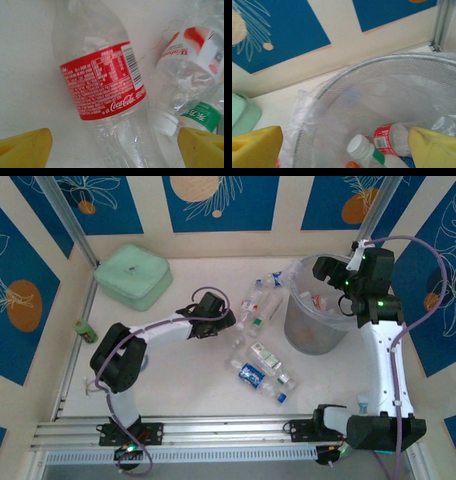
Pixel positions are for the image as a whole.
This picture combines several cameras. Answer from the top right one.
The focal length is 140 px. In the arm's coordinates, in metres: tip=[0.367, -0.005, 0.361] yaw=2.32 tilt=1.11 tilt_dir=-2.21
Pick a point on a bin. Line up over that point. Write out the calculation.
Bin: at (379, 63)
Going straight down, the gripper lands at: (380, 161)
Error right in the image ≈ 0.030 m
Error up in the image ≈ 0.125 m
Image right, in the arm's axes = (cos(yaw), sin(yaw)) = (cos(2.32), sin(2.32)) = (-0.681, 0.732)
Image up, in the arm's axes = (-sin(yaw), cos(yaw)) = (-0.732, -0.681)
Move = error right · image right + error up · image up = 0.030 · (-0.681, 0.732) + 0.125 · (-0.732, -0.681) = (-0.112, -0.063) m
New position = tip + move = (0.367, -0.005) + (-0.112, -0.063) = (0.255, -0.068) m
Length of the move = √((-0.112)² + (-0.063)²) = 0.129 m
Already lined up (within 0.02 m)? 0.129 ≥ 0.02, so no
